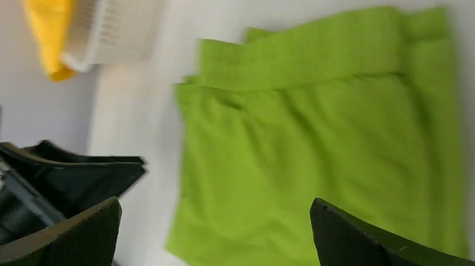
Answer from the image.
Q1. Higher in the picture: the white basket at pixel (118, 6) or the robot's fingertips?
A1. the white basket at pixel (118, 6)

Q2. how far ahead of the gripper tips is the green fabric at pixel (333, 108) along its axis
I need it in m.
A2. approximately 0.124 meters

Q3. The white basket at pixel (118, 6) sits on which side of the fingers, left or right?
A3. left

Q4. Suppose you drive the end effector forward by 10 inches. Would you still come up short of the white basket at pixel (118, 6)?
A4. yes

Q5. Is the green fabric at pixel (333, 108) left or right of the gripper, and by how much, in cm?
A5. right 9.6 centimeters

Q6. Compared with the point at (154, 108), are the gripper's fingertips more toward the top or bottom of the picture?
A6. bottom

